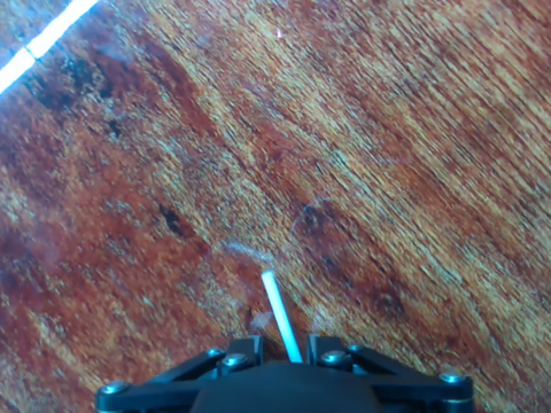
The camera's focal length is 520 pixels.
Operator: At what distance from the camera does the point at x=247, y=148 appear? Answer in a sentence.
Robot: Relative to the camera, the point at x=247, y=148 sits at a depth of 261 mm.
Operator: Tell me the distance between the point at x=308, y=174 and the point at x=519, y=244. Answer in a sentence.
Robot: Between the point at x=308, y=174 and the point at x=519, y=244, the distance is 108 mm.
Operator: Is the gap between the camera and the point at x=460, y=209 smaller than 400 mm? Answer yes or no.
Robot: Yes.
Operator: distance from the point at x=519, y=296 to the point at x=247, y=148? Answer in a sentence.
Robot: The point at x=519, y=296 and the point at x=247, y=148 are 152 mm apart.
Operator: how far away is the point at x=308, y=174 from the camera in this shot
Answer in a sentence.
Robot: The distance from the camera to the point at x=308, y=174 is 259 mm.
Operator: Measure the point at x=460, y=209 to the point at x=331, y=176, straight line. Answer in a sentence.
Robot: Measured in 3D, the distance from the point at x=460, y=209 to the point at x=331, y=176 is 65 mm.
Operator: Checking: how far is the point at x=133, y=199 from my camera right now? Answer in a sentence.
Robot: Looking through the camera, the point at x=133, y=199 is about 270 mm away.
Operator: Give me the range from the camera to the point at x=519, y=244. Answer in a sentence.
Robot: Along the camera's viewing axis, the point at x=519, y=244 is 249 mm out.
